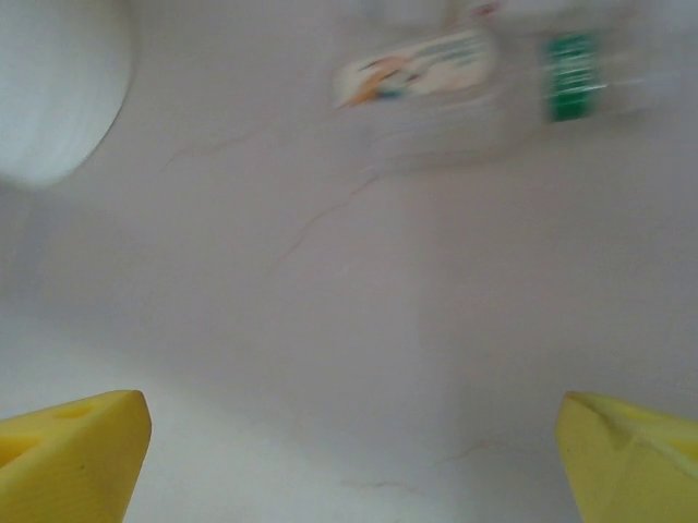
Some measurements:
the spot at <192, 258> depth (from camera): 332 mm
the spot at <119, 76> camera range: 417 mm
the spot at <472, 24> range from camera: 231 mm
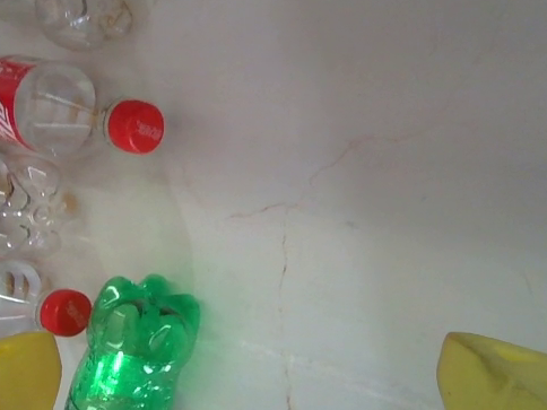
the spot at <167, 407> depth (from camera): 261 mm
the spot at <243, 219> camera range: 252 mm
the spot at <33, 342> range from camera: 82 mm
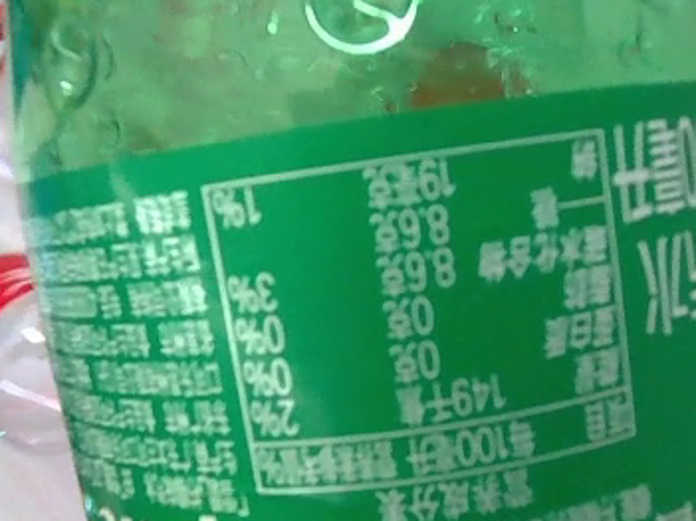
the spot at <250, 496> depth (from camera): 53 mm
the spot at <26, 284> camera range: 284 mm
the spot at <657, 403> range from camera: 53 mm
